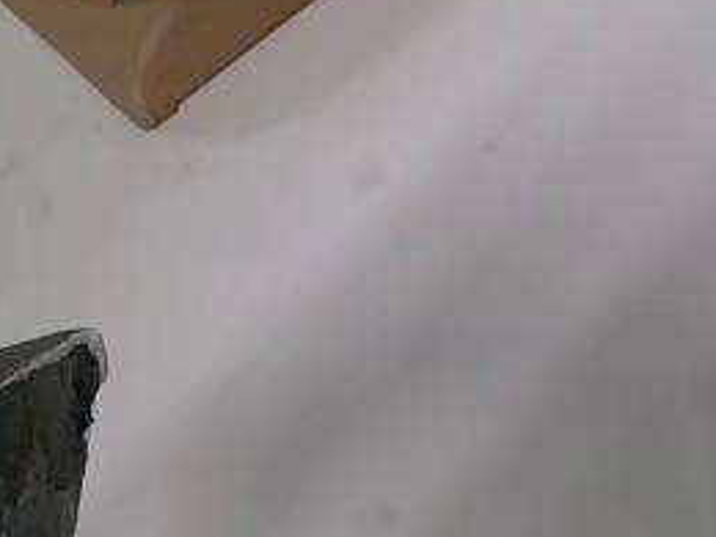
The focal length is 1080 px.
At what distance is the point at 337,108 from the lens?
0.580ft

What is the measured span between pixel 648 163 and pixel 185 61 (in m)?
0.077

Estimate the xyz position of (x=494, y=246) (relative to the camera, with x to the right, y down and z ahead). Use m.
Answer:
(0.020, -0.003, 0.156)

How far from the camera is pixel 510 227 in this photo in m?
0.158

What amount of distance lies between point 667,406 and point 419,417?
32 mm

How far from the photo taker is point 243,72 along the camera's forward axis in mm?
185

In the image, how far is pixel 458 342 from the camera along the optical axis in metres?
0.149

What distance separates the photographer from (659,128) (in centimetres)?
16.2

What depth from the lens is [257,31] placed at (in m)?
0.187

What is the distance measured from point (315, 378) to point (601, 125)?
0.059m

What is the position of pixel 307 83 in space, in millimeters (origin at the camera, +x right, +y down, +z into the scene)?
(-8, -31, 181)

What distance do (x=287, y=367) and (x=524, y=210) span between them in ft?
0.137

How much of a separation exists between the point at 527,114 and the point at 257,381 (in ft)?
0.195

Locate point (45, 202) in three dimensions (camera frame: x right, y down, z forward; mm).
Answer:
(-50, -11, 176)

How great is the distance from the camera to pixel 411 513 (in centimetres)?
13.6

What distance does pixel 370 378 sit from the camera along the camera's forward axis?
0.148 meters

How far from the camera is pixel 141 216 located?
0.563 feet

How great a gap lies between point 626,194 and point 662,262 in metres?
0.013
